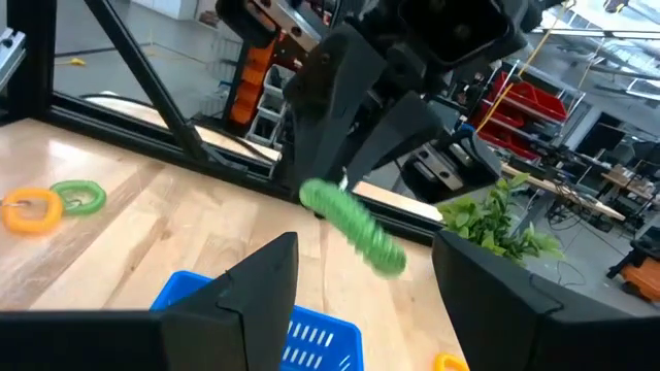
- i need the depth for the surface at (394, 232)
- approximately 553 mm
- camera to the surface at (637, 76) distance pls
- approximately 4350 mm
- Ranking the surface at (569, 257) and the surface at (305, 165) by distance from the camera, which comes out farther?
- the surface at (569, 257)
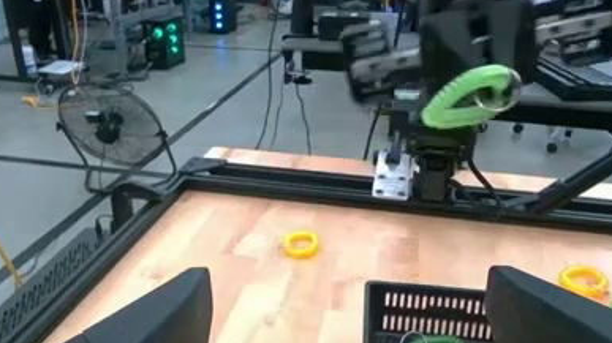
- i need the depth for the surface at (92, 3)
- approximately 4453 mm
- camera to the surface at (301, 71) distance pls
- approximately 1218 mm
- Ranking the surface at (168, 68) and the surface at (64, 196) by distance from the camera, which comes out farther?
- the surface at (168, 68)
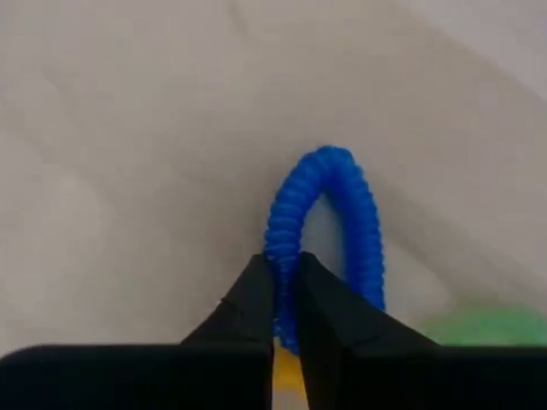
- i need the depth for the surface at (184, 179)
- approximately 107 mm
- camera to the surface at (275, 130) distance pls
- approximately 108 mm
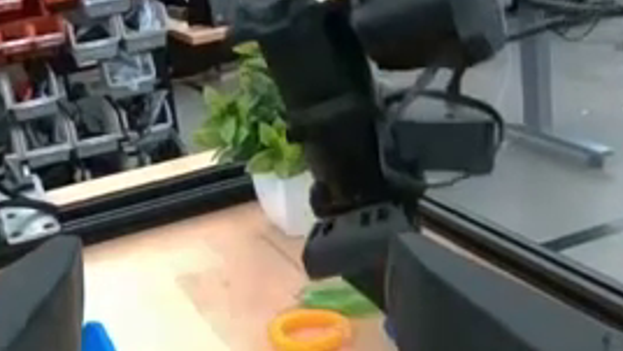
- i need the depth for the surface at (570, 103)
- approximately 3671 mm
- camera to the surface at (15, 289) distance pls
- approximately 80 mm
